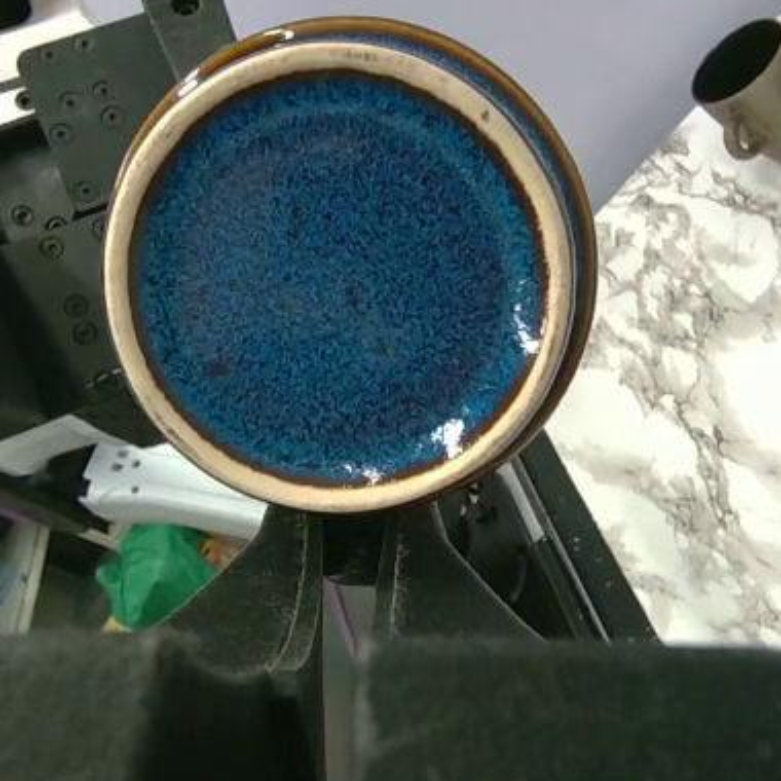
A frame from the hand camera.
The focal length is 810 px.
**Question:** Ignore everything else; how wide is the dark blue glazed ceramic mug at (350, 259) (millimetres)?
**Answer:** approximately 55 millimetres

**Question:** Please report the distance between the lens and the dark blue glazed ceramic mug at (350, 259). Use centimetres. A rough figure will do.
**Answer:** approximately 9 centimetres

